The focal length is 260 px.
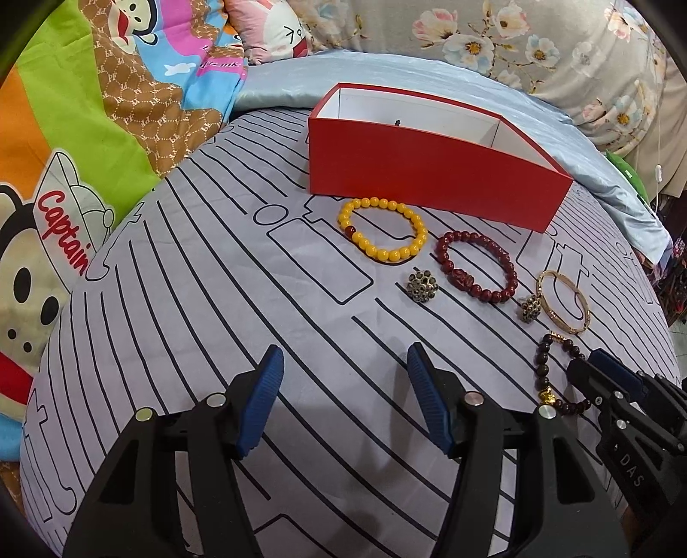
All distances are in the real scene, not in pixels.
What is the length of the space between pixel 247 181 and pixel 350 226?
0.112m

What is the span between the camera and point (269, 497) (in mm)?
81

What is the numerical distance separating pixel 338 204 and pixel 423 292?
9.8 cm

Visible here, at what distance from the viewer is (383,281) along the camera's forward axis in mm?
157

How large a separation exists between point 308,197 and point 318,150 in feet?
0.138

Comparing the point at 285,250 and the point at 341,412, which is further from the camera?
the point at 285,250

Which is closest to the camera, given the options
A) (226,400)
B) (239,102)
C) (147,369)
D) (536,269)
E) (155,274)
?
(226,400)

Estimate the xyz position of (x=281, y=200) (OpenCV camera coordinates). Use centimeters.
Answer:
(-4.9, -6.2, 19.9)

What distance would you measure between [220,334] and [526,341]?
18.2 centimetres

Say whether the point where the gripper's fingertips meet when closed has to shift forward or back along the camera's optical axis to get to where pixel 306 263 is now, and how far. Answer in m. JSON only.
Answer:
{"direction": "forward", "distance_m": 0.030}

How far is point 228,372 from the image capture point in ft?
0.382

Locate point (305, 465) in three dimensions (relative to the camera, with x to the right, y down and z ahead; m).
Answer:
(-0.017, 0.081, 0.093)

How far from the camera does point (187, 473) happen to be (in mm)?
82

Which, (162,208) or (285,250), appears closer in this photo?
(285,250)

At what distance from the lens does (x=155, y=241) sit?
16.5 centimetres

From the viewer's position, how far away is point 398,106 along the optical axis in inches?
11.13

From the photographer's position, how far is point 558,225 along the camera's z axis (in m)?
0.213

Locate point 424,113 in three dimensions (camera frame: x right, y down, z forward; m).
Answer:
(0.105, -0.216, 0.284)

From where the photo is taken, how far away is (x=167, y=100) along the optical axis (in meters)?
0.258

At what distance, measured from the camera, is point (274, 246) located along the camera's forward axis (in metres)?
0.168

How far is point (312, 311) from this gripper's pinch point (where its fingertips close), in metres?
0.026

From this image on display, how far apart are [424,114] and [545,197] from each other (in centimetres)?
19.7

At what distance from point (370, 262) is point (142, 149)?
0.322 metres

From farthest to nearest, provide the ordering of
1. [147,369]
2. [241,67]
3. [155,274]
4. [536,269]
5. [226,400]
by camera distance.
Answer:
[241,67]
[536,269]
[155,274]
[147,369]
[226,400]

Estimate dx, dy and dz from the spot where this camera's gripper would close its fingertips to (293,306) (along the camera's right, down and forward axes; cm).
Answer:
(-2.7, -2.0, 1.2)

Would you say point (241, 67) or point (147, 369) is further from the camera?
point (241, 67)

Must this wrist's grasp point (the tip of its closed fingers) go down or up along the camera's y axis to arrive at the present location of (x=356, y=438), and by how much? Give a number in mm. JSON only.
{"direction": "down", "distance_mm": 36}
